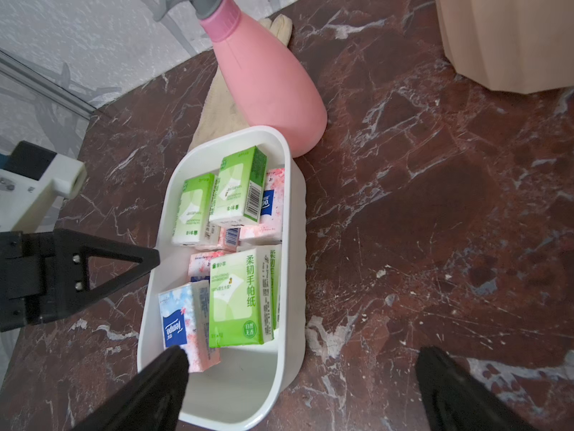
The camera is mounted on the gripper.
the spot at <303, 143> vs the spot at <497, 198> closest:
the spot at <497, 198>
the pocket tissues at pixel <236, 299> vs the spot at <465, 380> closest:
the spot at <465, 380>
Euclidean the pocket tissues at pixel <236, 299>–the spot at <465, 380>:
171 millimetres
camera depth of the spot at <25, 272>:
186 millimetres
